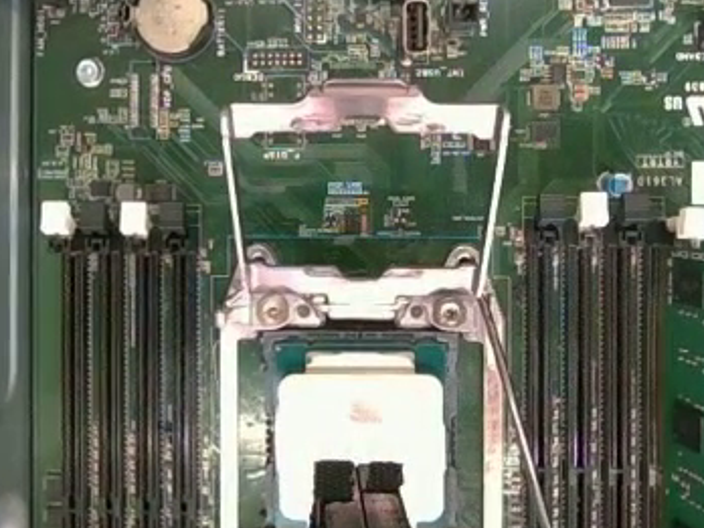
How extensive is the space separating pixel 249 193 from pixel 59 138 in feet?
0.180

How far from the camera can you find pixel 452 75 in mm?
213

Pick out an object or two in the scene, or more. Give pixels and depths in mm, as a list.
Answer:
- cover [359, 110]: 212 mm
- cpu [359, 429]: 212 mm
- levers [543, 504]: 219 mm

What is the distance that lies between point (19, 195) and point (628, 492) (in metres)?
0.179

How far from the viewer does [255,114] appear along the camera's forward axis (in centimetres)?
21.2

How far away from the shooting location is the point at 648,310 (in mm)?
213

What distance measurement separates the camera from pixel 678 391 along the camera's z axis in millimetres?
205

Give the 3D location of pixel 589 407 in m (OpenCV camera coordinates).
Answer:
(0.062, 0.037, 0.218)

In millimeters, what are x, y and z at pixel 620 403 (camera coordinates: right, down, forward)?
(70, 36, 217)

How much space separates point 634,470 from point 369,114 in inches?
4.57

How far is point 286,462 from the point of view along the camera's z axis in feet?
0.692

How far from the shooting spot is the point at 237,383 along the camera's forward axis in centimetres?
21.8

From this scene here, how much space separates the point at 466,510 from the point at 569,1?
0.138 m

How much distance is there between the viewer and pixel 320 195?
216mm

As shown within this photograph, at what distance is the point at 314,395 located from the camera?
0.212 meters
